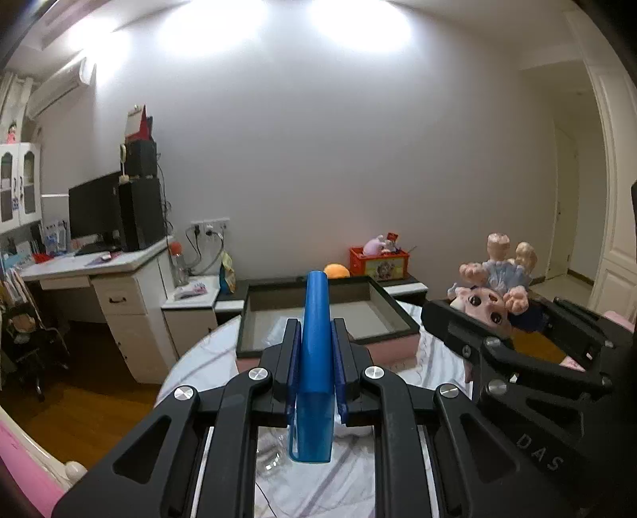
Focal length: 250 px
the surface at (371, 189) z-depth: 146.9 cm
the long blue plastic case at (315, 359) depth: 10.0 cm
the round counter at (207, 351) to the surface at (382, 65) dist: 182.3 cm
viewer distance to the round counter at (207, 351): 38.4 cm
